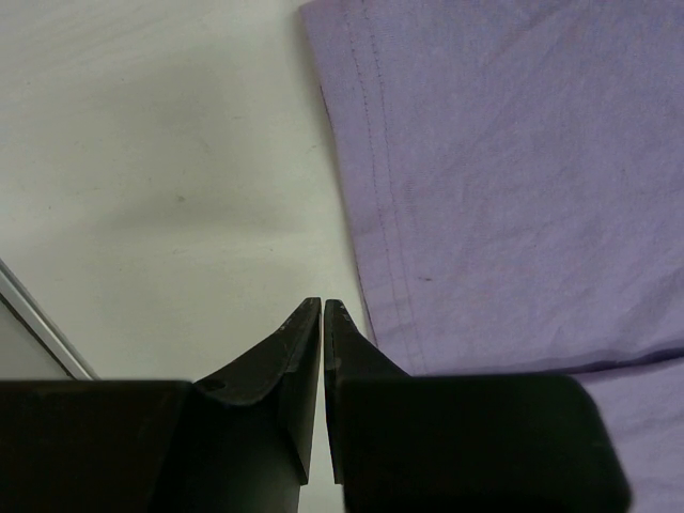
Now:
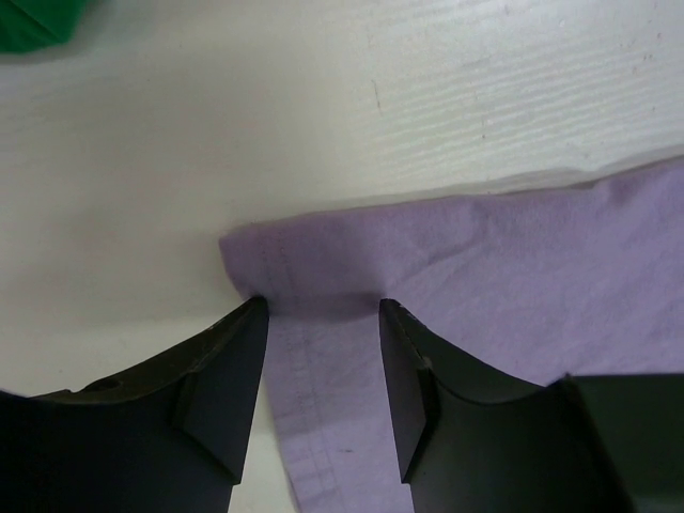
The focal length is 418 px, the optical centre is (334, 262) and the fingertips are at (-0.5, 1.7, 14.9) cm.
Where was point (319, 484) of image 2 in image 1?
[395, 316]
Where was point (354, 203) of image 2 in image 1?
out of view
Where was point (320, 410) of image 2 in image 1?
[400, 229]
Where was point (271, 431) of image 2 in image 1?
[349, 254]
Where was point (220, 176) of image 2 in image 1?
out of view
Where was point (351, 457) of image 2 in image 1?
[430, 287]
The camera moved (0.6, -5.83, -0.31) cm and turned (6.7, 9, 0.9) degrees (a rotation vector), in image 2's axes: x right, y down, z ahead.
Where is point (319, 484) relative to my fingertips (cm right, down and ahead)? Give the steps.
Match in image 1: (395, 316)
Lens distortion: small
Corrected for the turn = (395, 316) rotated by (-6.7, -9, -0.9) degrees = (331, 365)
Parallax in y = 365 - 484 = -119 px
Pixels from centre = 365 - 262 = 103 px
Depth = (focal length * move down - pixels from centre * move ahead) / parallax = (418 * (-5.83) - 103 * (-0.31)) / (-119) = (-2436.94 - (-31.93)) / (-119) = -2405.01 / (-119) = 20.2 cm
Right of the camera = (x - centre x) * depth / focal length = (319 - 334) * 20.2 / 418 = -0.7 cm
Down from the camera = (y - centre y) * depth / focal length = (484 - 262) * 20.2 / 418 = 10.7 cm
From the fingertips = (right, down, depth) - fingertips = (-0.7, 10.7, 20.2) - (-0.5, 1.7, 14.9) = (-0.2, 9.0, 5.3) cm
Is that point where the fingertips would close? no
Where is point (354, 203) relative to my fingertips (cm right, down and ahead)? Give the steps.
Match in image 1: out of view, so can't triangulate
Depth ~ 14.0 cm
Right of the camera = (x - centre x) * depth / focal length = (354 - 334) * 14.0 / 418 = 0.7 cm
Down from the camera = (y - centre y) * depth / focal length = (203 - 262) * 14.0 / 418 = -2.0 cm
From the fingertips = (right, down, depth) - fingertips = (0.7, -2.0, 14.0) - (-0.5, 1.7, 14.9) = (1.2, -3.7, -0.9) cm
Is that point where the fingertips would close? no
